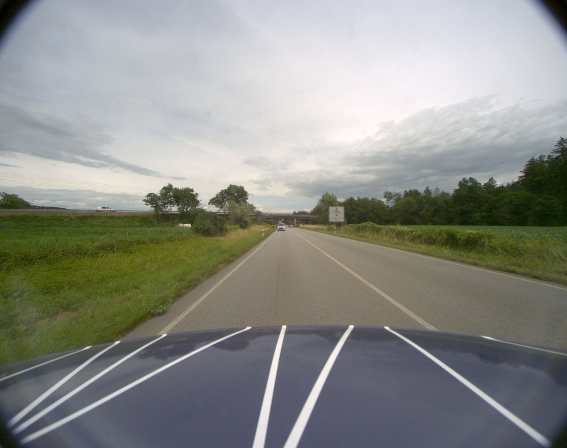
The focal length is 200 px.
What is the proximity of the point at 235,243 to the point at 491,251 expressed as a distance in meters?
18.6

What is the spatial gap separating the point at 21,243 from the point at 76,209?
62965mm

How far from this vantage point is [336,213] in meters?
34.5

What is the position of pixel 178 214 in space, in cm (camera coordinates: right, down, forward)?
(-4029, -425, 7569)

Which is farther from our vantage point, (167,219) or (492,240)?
(167,219)

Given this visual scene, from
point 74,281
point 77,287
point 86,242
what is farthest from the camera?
point 86,242

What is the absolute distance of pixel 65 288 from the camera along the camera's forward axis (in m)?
6.35

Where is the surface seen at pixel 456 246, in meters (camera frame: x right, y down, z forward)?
(10.83, 1.28, 12.56)

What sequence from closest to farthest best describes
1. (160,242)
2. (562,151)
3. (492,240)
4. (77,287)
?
(77,287) → (492,240) → (160,242) → (562,151)

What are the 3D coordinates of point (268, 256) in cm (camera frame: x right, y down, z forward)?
(-82, 159, 1032)

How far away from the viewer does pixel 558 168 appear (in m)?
65.5

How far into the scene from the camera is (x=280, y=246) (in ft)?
48.1

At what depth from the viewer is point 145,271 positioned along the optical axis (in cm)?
832

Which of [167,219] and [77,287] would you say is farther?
[167,219]

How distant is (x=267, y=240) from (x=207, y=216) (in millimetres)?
10812

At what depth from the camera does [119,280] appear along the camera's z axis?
7112 millimetres

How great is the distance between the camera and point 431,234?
48.8 ft

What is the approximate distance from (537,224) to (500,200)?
12807 mm

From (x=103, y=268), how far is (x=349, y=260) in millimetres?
10581

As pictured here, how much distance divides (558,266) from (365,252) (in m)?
6.86

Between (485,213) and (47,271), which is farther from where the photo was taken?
(485,213)

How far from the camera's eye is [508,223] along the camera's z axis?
239ft

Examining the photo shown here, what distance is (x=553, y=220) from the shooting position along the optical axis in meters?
64.9
